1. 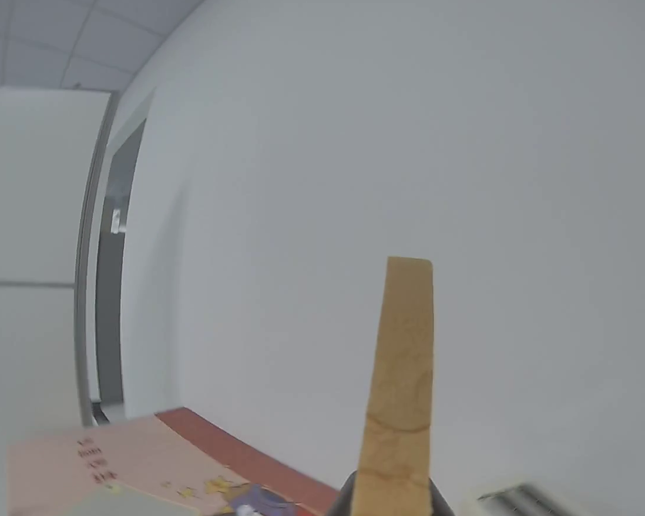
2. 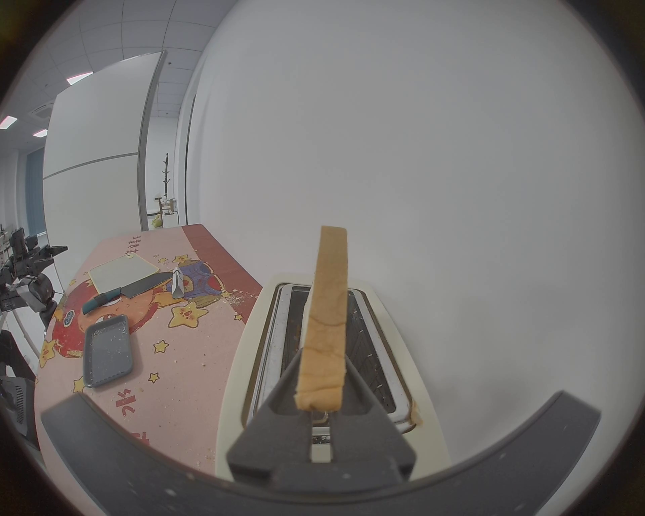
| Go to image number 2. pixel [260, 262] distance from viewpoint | 0.42 metres. |
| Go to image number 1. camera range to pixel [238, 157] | 0.92 metres. |
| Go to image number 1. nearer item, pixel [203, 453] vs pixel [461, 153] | Pixel [461, 153]. |
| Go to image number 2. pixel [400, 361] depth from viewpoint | 0.11 metres. |
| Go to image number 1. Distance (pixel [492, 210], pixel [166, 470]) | 0.85 metres. |
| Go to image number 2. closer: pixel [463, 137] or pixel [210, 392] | Pixel [463, 137]. |
